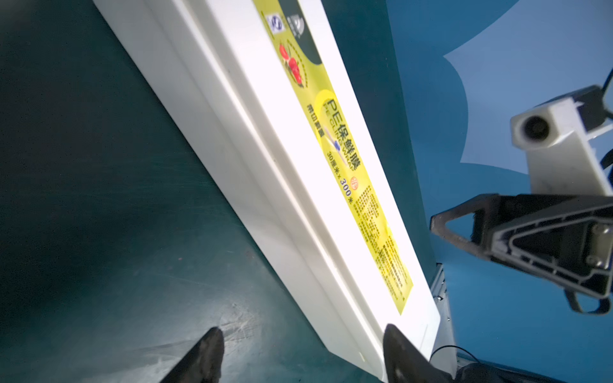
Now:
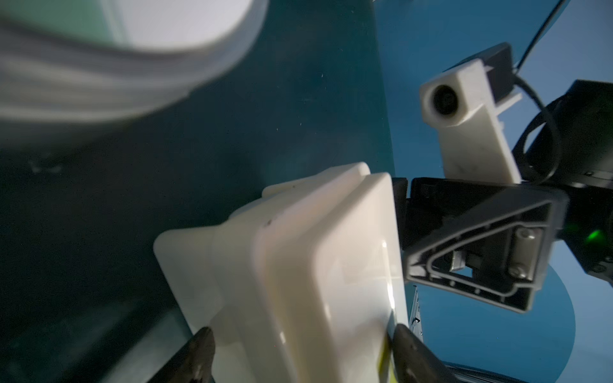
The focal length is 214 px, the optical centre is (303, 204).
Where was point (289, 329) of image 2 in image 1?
out of view
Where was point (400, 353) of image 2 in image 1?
on the gripper
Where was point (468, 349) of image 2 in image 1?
[505, 345]
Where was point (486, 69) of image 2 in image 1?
moved
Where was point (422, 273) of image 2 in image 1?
moved
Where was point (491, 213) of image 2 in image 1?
moved
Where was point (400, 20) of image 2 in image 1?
out of view
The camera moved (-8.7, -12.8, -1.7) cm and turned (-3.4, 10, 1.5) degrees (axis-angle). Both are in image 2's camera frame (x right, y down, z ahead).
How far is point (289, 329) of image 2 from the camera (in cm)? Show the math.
Match in image 1: out of view, so can't triangulate
Depth ≈ 6.7 cm
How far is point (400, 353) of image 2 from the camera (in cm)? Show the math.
Match in image 1: it moves with the camera, so can't triangulate
Depth ≈ 8.3 cm
